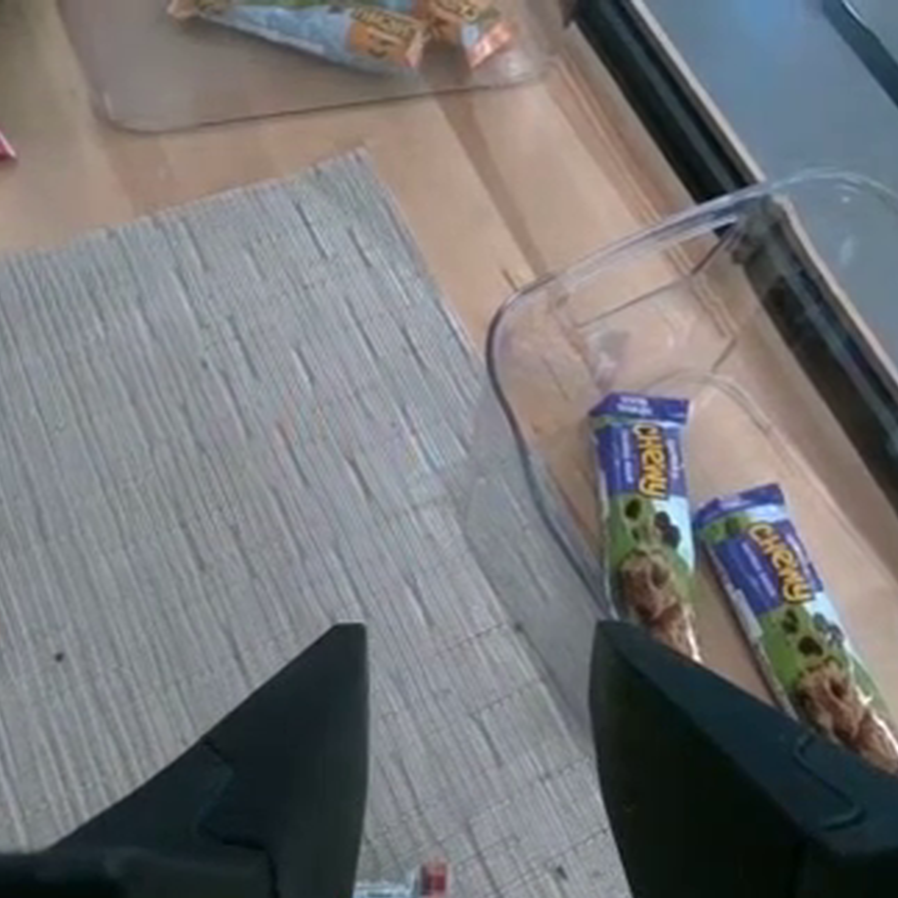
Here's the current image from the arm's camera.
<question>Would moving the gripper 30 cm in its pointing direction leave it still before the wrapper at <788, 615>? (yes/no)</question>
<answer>No</answer>
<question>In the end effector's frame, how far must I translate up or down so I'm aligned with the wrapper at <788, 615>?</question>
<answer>10.0 cm down</answer>
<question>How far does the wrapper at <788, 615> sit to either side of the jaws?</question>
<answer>13.6 cm right</answer>
